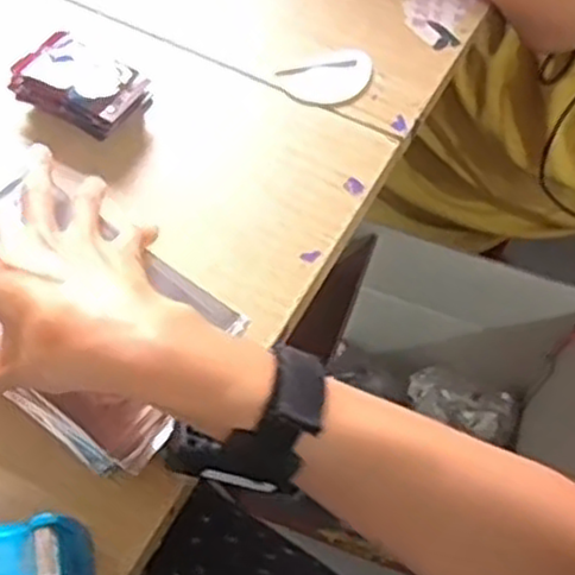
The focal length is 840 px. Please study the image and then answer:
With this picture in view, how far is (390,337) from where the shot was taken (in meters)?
1.263

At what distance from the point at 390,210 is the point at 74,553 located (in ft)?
2.764

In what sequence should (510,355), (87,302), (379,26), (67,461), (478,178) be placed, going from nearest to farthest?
(87,302) → (67,461) → (379,26) → (478,178) → (510,355)

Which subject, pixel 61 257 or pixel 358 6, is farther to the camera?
pixel 358 6

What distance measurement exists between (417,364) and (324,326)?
310mm

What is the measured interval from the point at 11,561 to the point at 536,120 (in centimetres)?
74.2

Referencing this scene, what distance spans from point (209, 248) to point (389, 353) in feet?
2.576

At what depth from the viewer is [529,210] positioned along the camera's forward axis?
3.451ft

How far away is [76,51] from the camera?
577 millimetres

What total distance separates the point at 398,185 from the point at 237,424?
2.609ft

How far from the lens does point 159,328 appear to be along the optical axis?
369 mm

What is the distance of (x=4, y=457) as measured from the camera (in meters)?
0.446

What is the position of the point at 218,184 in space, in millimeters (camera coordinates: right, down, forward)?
(-47, -70, 563)

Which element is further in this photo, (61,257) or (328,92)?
(328,92)

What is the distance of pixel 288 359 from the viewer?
386 mm

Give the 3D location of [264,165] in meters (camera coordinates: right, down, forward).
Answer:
(-0.016, -0.084, 0.574)

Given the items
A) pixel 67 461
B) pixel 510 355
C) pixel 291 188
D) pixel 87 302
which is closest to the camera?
pixel 87 302

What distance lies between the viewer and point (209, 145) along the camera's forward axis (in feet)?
1.910

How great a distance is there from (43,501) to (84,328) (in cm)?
12.4

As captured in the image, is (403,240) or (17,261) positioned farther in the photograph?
(403,240)

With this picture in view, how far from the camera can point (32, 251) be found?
16.27 inches

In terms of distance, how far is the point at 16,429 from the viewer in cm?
45.2

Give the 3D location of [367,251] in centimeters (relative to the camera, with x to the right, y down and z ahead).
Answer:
(10.1, -4.6, 105.9)
